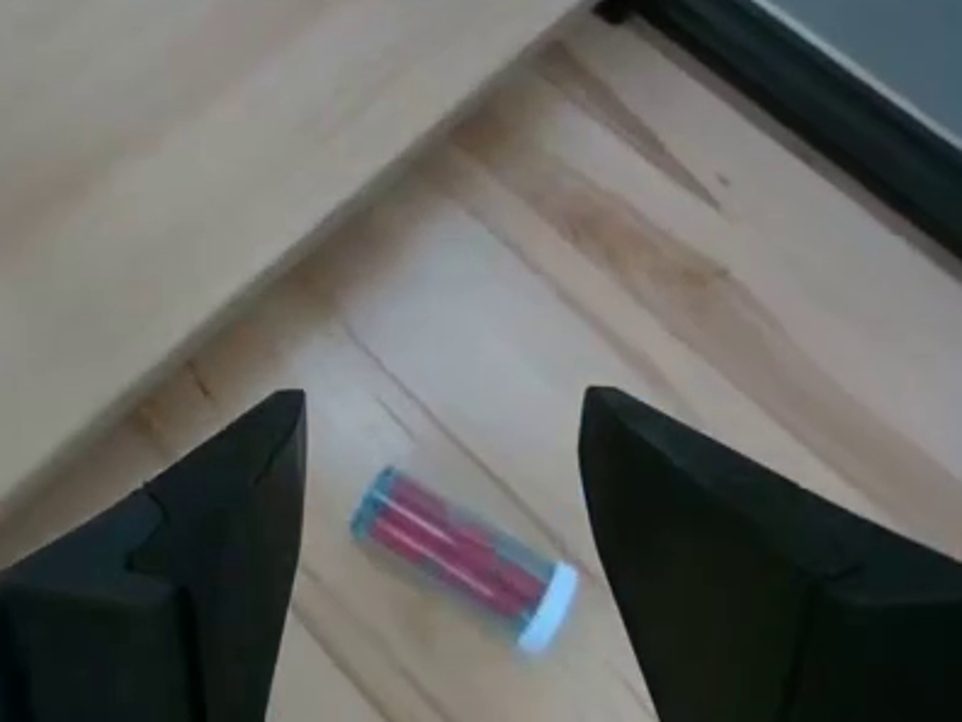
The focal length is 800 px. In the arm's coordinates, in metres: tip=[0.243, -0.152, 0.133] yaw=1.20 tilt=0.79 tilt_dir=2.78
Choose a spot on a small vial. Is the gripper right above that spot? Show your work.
Small vial: pixel (472, 560)
Spot straight below the gripper: (415, 542)
Error right in the picture ≈ 0.016 m
Error up in the picture ≈ -0.005 m
Picture right, in the arm's axes = (cos(yaw), sin(yaw)) = (cos(1.20), sin(1.20)) = (0.362, 0.932)
Picture up, in the arm's axes = (-sin(yaw), cos(yaw)) = (-0.932, 0.362)
Move = error right · picture right + error up · picture up = 0.016 · (0.362, 0.932) + (-0.005) · (-0.932, 0.362) = (0.010, 0.013) m
New position = tip + move = (0.243, -0.152) + (0.010, 0.013) = (0.253, -0.139) m
Length of the move = √(0.010² + 0.013²) = 0.016 m
Lined up (within 0.02 m)? 0.016 < 0.02, so yes
